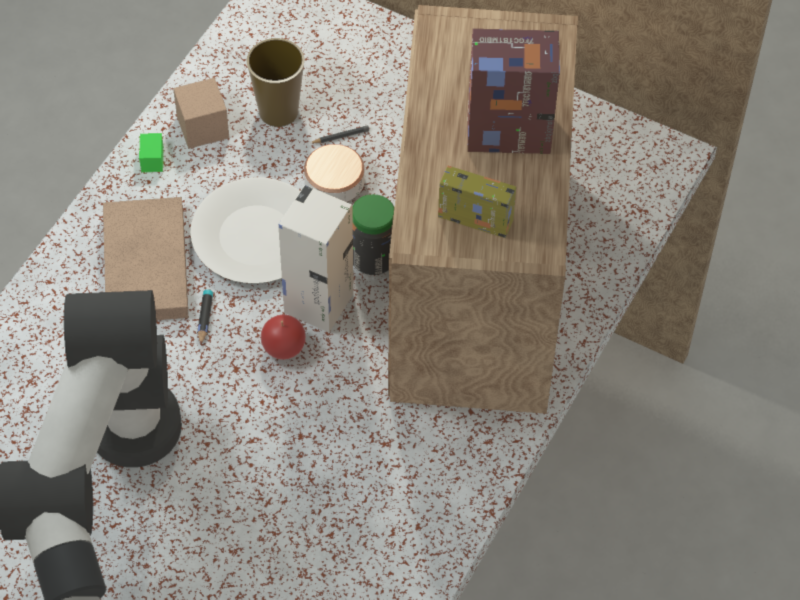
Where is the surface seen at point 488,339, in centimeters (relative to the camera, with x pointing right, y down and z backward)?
(11.0, 4.9, -259.8)

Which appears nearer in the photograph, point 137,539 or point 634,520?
point 137,539

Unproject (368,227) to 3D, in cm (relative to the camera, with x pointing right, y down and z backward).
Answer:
(-4.2, -9.6, -276.3)

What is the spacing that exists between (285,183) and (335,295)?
235mm

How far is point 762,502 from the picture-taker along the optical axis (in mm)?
3427

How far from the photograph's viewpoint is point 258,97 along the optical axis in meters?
2.946

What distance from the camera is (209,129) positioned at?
2950 mm

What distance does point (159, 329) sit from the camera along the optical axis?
9.196ft

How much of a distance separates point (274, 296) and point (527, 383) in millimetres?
386

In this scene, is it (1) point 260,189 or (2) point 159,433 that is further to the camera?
(1) point 260,189

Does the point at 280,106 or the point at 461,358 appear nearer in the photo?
the point at 461,358

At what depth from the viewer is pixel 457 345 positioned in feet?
8.581

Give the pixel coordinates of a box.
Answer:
[316, 258]

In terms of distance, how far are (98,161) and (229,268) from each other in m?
1.028

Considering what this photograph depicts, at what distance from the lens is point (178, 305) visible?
2791 mm

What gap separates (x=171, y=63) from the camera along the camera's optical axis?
3928 millimetres

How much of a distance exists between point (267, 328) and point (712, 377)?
3.548 feet

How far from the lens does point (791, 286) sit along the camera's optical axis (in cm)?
366.4
